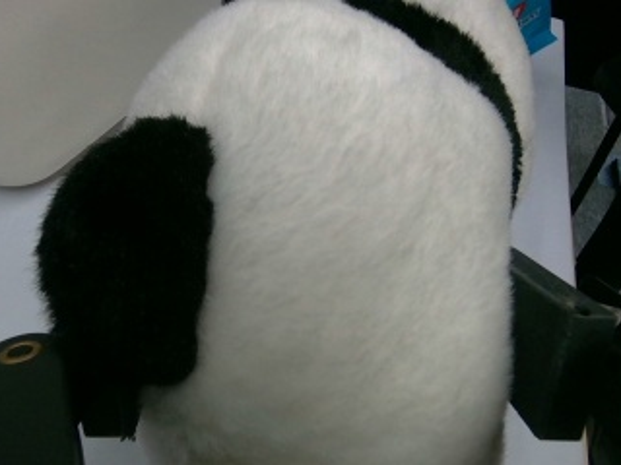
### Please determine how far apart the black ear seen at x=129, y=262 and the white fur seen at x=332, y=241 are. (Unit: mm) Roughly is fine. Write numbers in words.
Thirty millimetres

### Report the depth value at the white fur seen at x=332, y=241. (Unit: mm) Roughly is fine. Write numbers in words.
Sixty millimetres

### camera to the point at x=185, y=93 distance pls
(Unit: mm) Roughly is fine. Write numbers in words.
Sixty-six millimetres

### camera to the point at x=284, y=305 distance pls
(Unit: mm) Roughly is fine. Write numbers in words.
Sixty millimetres

